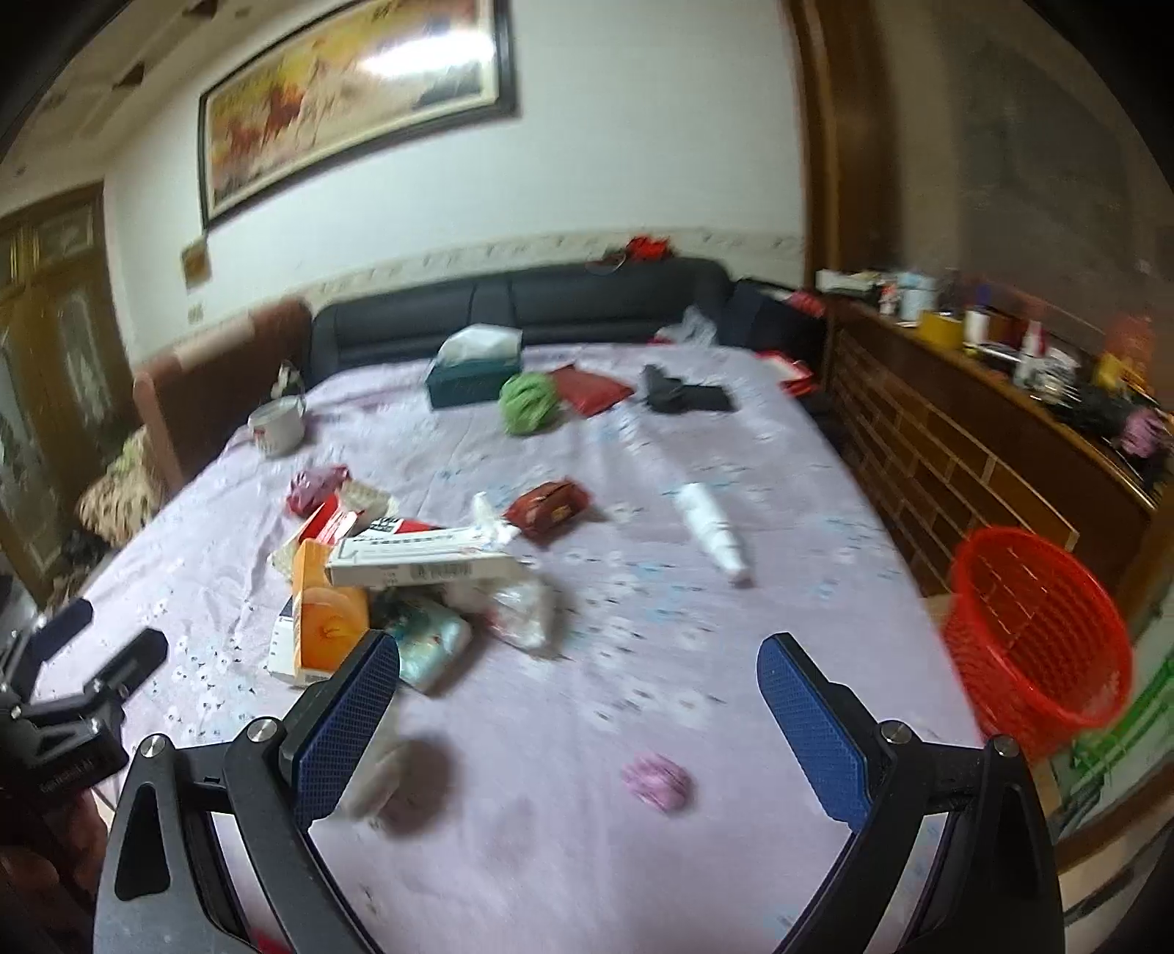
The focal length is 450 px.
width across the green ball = 0.075 m
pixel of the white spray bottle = column 712, row 525
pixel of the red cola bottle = Can't see any red cola bottle
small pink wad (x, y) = column 657, row 782
